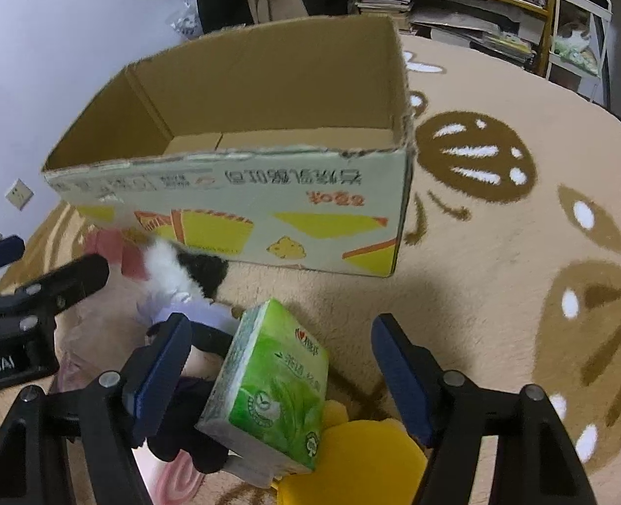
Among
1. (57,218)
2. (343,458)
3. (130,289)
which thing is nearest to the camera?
(343,458)

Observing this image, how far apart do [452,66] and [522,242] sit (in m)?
0.263

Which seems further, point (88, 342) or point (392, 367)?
point (88, 342)

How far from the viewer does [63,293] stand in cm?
9.3

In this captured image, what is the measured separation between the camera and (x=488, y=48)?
2.327ft

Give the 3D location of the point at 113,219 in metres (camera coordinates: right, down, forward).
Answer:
(-0.146, -0.023, 0.192)

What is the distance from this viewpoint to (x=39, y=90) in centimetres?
58.2

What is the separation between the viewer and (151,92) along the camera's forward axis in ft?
0.789

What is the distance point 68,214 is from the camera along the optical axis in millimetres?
301

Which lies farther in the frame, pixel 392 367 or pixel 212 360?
pixel 212 360

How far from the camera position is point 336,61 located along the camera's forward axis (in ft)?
0.642

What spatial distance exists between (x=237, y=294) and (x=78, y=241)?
0.228 metres

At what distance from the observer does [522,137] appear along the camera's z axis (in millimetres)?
228

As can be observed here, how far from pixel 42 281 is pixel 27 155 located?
3.506 ft

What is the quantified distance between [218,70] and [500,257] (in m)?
0.265

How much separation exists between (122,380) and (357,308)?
0.145 m

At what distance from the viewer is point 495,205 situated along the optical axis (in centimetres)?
20.1

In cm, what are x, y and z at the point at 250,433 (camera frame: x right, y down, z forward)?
(-2.0, 6.6, 9.5)

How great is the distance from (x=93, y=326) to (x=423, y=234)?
0.216 metres

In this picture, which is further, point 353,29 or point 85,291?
point 353,29

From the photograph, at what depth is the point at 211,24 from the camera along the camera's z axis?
800 mm

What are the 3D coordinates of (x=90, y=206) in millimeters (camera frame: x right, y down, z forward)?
(-159, -32, 177)

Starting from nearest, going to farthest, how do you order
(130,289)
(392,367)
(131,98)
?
(392,367) → (130,289) → (131,98)
